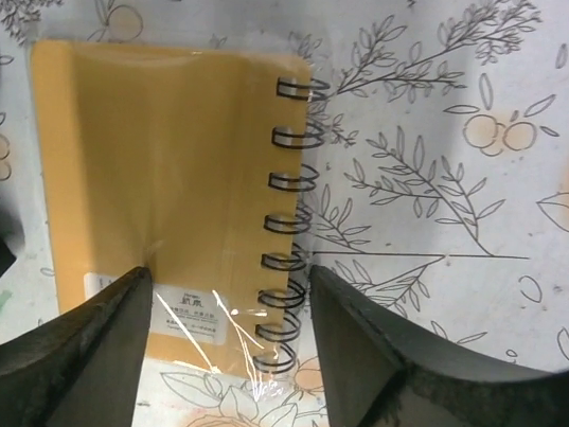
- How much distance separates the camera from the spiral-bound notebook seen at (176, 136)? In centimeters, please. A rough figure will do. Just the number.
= 14
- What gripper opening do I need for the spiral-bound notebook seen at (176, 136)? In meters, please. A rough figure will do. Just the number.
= 0.09
